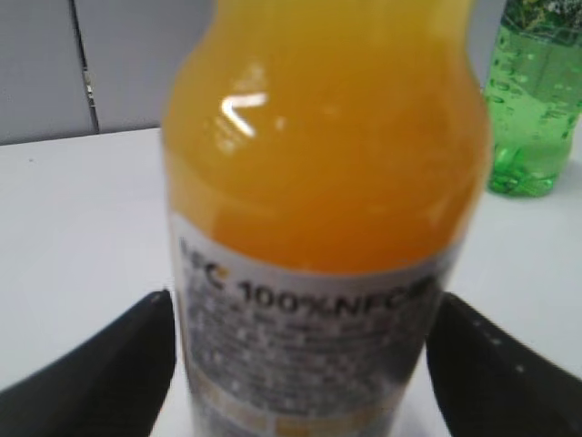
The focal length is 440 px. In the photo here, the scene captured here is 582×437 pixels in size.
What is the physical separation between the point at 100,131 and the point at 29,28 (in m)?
0.08

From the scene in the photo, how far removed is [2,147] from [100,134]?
0.202 feet

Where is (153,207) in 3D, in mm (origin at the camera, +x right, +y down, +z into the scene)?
(-81, 1, 258)

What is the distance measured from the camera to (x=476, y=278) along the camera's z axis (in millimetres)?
226

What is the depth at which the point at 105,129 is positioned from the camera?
1.075 feet

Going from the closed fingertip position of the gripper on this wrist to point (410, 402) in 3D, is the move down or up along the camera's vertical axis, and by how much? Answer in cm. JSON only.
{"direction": "down", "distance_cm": 4.3}

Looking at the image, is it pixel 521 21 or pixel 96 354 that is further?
pixel 521 21

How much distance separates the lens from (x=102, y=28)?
0.28 meters

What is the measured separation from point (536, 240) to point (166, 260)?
0.20 m

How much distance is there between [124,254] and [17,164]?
0.12 m

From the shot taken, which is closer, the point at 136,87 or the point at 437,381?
the point at 437,381

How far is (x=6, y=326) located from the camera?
0.19m

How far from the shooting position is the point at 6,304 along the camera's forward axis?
7.84 inches

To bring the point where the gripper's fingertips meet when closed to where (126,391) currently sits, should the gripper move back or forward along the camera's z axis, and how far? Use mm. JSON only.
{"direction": "back", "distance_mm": 29}

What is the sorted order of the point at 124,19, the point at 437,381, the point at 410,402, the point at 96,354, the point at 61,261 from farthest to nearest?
the point at 124,19 > the point at 61,261 > the point at 410,402 > the point at 437,381 > the point at 96,354

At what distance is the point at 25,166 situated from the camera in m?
0.28

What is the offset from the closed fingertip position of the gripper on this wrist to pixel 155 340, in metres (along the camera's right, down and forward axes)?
(-0.034, -0.001, -0.016)

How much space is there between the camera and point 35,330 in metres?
0.19

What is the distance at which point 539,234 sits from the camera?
0.26m

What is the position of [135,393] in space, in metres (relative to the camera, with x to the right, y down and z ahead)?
(-0.033, 0.040, 0.095)

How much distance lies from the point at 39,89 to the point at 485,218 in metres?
0.29

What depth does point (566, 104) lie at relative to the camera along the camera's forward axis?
9.90 inches

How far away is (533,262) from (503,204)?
5.1cm

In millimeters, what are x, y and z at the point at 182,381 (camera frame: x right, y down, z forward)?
(-43, 69, 175)

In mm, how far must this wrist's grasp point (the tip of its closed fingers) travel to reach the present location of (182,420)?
75

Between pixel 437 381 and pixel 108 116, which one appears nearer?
pixel 437 381

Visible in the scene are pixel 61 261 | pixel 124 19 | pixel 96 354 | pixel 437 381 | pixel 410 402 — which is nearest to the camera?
pixel 96 354
